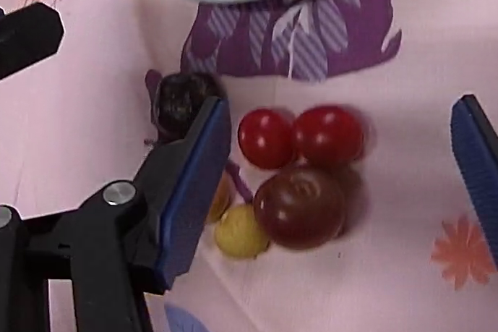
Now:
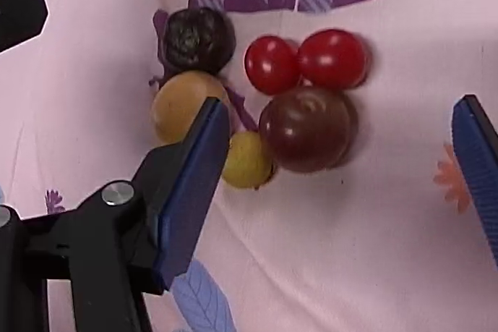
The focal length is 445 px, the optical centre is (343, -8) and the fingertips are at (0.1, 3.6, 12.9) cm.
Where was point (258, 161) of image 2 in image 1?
[254, 236]
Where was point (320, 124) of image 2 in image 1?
[314, 205]
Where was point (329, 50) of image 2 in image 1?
[325, 128]
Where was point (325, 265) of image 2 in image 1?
out of view
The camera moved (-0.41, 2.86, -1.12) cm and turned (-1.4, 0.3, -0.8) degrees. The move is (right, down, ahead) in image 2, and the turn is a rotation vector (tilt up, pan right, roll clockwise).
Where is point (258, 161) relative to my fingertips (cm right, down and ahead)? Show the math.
In image 1: (254, 236)
Lens distortion: too large to triangulate
Depth by eye ≈ 19.4 cm
Right of the camera ≈ -4.0 cm
Down from the camera ≈ 7.9 cm
Offset = (right, down, depth) − fingertips = (-4.0, 7.9, 19.4) − (0.1, 3.6, 12.9) = (-4.1, 4.3, 6.5) cm
Between the fingers? no
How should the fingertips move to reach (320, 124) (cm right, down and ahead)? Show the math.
In image 1: (314, 205)
Lens distortion: too large to triangulate
Depth by eye ≈ 17.9 cm
Right of the camera ≈ -1.0 cm
Down from the camera ≈ 5.5 cm
Offset = (right, down, depth) − fingertips = (-1.0, 5.5, 17.9) − (0.1, 3.6, 12.9) = (-1.1, 1.9, 5.0) cm
Between the fingers? no
